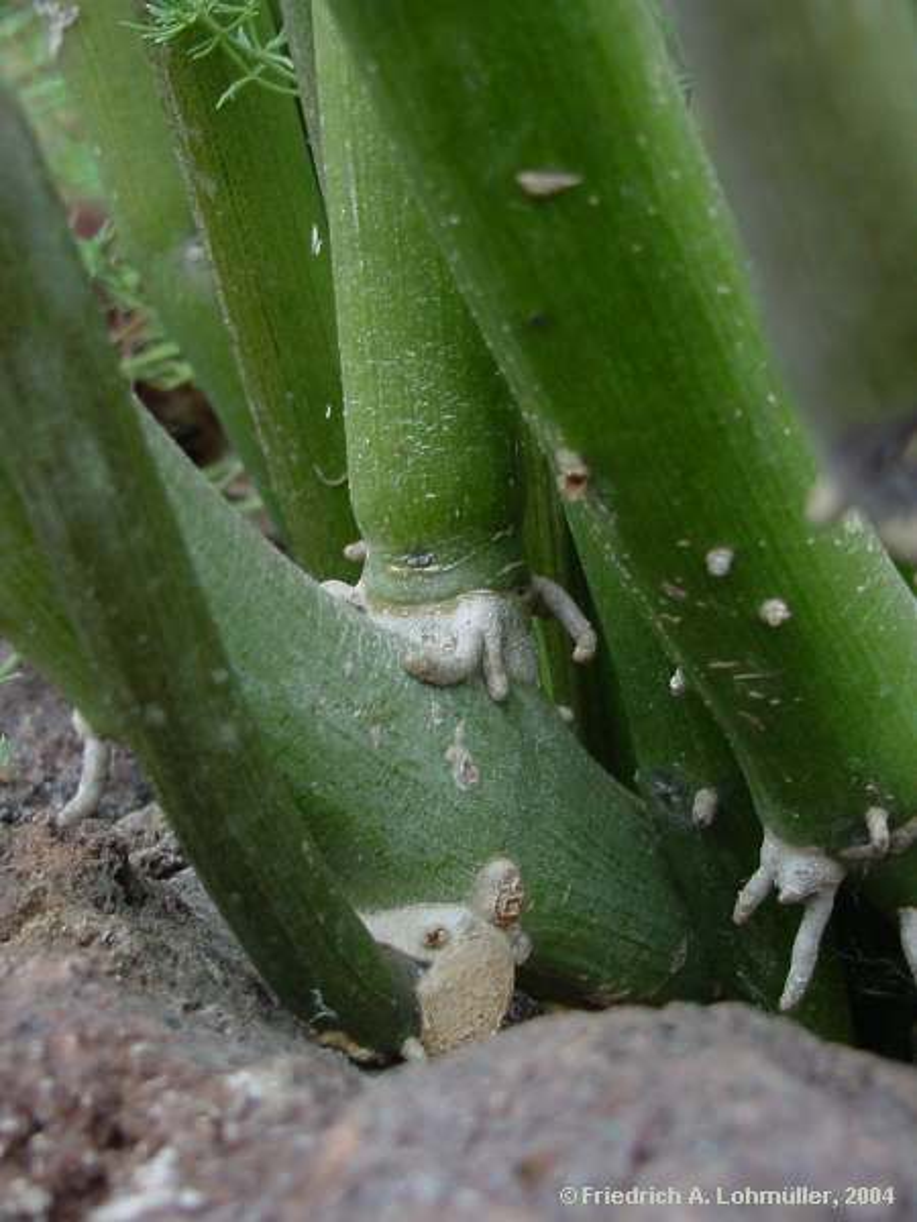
| sensor-to-green succulent stem seen at <677, 789> distance | 36.0 cm |
